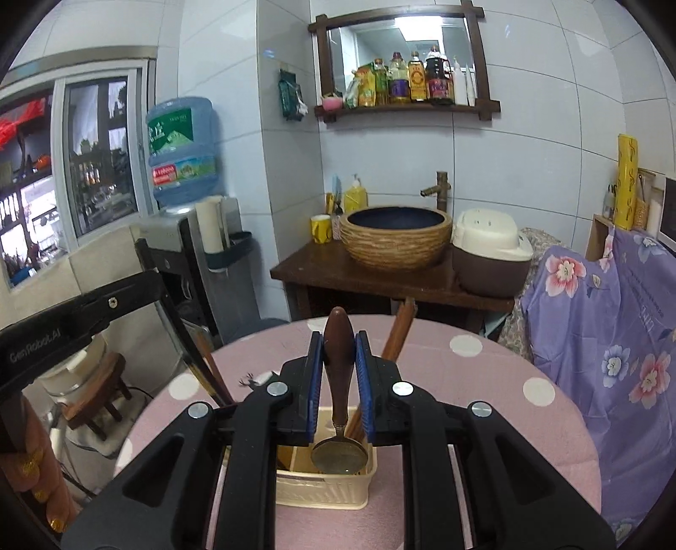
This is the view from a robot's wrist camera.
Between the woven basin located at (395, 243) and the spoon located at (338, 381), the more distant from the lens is the woven basin.
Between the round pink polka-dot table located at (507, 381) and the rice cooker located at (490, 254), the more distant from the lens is the rice cooker.
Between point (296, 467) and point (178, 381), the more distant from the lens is point (178, 381).
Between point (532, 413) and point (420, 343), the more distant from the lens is point (420, 343).
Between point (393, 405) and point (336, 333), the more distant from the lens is point (336, 333).
